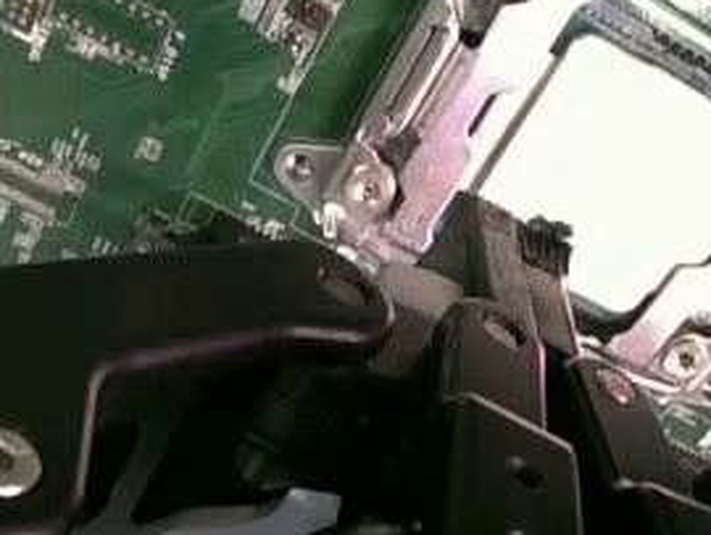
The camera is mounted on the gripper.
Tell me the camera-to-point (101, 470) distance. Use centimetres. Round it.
9
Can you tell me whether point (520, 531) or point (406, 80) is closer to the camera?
point (520, 531)
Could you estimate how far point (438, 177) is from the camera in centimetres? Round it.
18
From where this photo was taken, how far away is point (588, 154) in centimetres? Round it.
18
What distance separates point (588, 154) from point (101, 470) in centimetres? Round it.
11
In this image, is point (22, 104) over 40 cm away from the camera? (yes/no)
No
